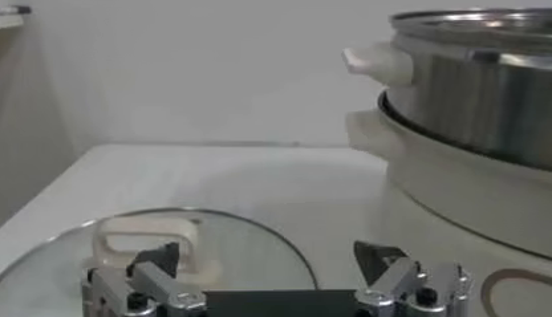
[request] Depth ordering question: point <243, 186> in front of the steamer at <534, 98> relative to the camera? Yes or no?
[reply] no
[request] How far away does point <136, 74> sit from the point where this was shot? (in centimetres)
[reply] That's 67.0 cm.
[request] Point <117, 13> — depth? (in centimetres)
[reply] I'd estimate 63.7 cm.
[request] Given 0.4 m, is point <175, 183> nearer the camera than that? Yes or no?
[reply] no
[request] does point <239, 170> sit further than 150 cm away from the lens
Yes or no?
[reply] no
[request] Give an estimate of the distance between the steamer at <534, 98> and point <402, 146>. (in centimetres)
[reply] It's about 10.4 cm.
